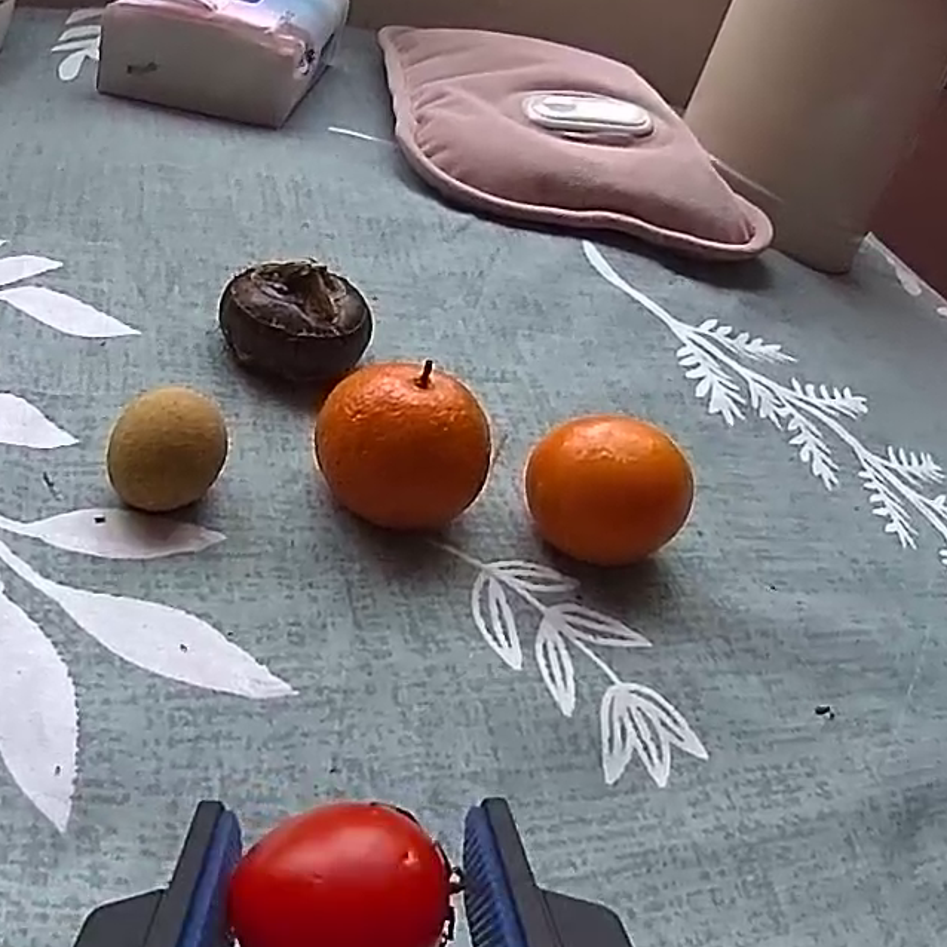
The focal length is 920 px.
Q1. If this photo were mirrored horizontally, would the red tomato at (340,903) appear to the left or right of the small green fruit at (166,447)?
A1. left

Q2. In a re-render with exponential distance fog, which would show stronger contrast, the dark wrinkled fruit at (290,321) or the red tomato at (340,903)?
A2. the red tomato

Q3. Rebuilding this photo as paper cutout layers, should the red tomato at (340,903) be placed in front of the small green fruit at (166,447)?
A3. yes

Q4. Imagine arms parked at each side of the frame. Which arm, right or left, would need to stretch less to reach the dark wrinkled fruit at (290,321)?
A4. left

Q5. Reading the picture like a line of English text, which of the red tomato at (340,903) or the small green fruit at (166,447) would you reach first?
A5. the small green fruit

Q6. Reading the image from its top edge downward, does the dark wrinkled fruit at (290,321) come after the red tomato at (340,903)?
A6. no

